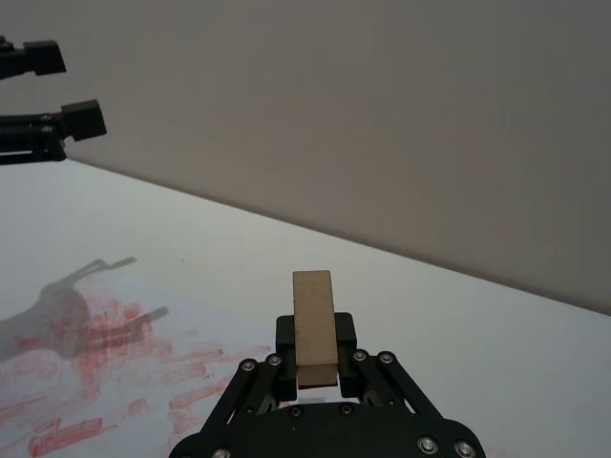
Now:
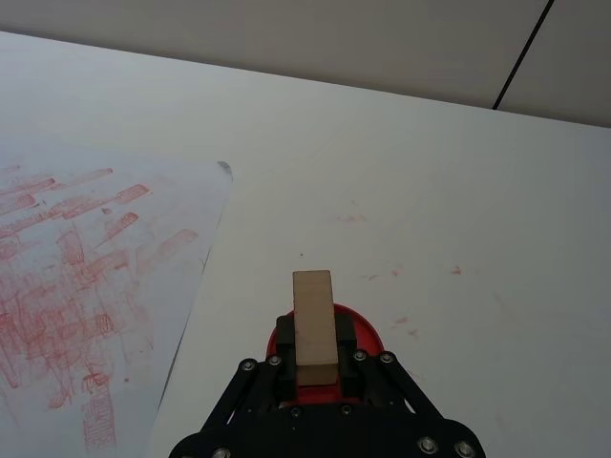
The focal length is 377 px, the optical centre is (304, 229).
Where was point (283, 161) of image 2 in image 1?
[425, 370]
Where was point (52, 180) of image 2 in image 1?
[217, 353]
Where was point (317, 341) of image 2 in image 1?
moved
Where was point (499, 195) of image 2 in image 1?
out of view
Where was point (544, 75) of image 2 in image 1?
out of view
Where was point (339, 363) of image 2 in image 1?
on the gripper
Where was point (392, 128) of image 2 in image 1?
[540, 348]
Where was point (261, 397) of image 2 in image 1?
on the gripper
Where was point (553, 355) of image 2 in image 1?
out of view
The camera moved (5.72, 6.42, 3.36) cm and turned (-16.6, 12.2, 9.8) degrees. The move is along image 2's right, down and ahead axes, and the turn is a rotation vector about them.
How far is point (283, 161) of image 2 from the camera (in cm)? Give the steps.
Match in image 1: (425, 370)
Lens distortion: small
With the camera's turn undone = (425, 370) rotated by (16.6, -12.2, -9.8) degrees = (348, 238)
Disparity in y = 238 - 161 = 77 px
Pixels from centre = 238 - 229 = 9 px
Depth = (focal length * move down - pixels from centre * move ahead) / disparity = (377 * 6.42 - 9 * 3.36) / 77 = (2420.34 - 30.24) / 77 = 2390.1 / 77 = 31.0 cm
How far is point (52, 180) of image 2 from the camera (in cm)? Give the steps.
Match in image 1: (217, 353)
Lens distortion: small
With the camera's turn undone = (217, 353) rotated by (16.6, -12.2, -9.8) degrees = (149, 264)
Disparity in x = 149 - 52 = 97 px
Pixels from centre = 149 - 304 = -155 px
Depth = (focal length * move right - pixels from centre * move ahead) / disparity = (377 * 5.72 - (-155) * 3.36) / 97 = (2156.44 - (-520.8)) / 97 = 2677.24 / 97 = 27.6 cm
